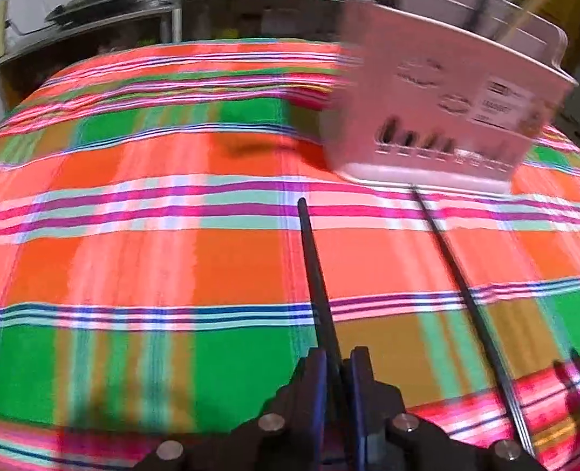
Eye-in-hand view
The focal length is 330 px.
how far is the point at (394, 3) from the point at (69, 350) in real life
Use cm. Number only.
21.3

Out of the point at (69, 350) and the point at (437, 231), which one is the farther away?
point at (437, 231)

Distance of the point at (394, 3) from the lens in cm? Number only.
12.6

